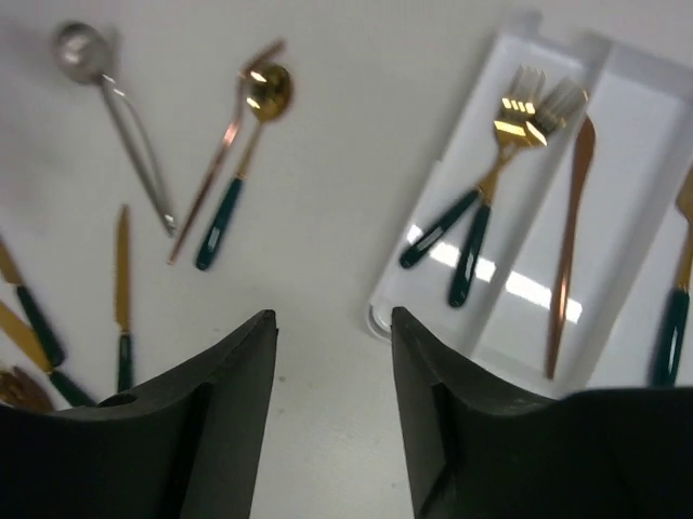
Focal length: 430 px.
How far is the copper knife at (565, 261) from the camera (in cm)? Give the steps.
True size ≈ 20.7 cm
Endpoints: (547, 378), (589, 118)
Size in the image = √((589 - 547)² + (378 - 118)²) = 263 px
Distance = focal length × true size / size in the image = 430 × 20.7 / 263 = 33.8 cm
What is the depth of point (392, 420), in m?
0.344
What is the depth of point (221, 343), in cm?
10.9
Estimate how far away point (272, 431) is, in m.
0.354
